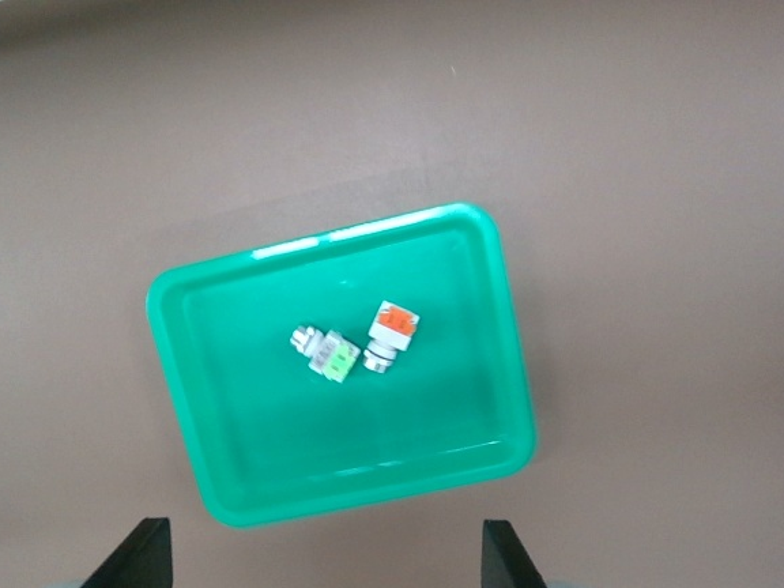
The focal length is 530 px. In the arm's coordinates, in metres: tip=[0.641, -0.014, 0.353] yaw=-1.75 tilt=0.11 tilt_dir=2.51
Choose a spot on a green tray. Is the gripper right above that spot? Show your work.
Green tray: at (286, 443)
Spot straight below the gripper: (367, 333)
Error right in the picture ~ -0.086 m
Error up in the picture ~ -0.118 m
Picture right, in the arm's axes = (cos(yaw), sin(yaw)) = (cos(-1.75), sin(-1.75)) = (-0.178, -0.984)
Picture up, in the arm's axes = (-sin(yaw), cos(yaw)) = (0.984, -0.178)
Move = error right * picture right + error up * picture up = -0.086 * (-0.178, -0.984) + (-0.118) * (0.984, -0.178) = (-0.101, 0.106) m
Goal = tip + move = (0.641, -0.014) + (-0.101, 0.106) = (0.540, 0.092) m
Length of the move = sqrt((-0.101)**2 + 0.106**2) = 0.146 m
Lined up (within 0.02 m)? 0.146 >= 0.02, so no
